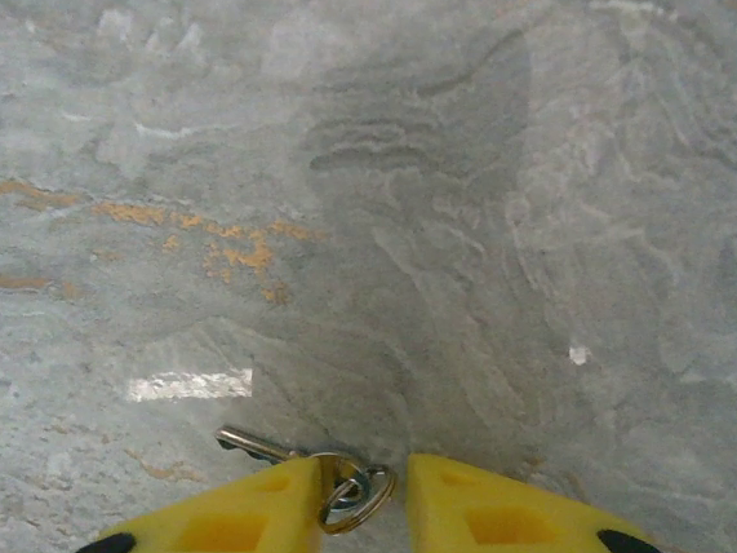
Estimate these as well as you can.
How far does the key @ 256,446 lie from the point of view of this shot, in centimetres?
9.3 centimeters
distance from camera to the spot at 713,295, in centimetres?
7.8 centimeters
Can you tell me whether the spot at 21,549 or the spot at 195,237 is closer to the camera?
the spot at 195,237
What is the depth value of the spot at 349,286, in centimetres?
8.3 centimeters
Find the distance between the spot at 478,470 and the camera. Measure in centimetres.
8.1 centimeters
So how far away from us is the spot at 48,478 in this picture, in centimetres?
10.1 centimeters
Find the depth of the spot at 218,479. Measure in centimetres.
9.7 centimeters
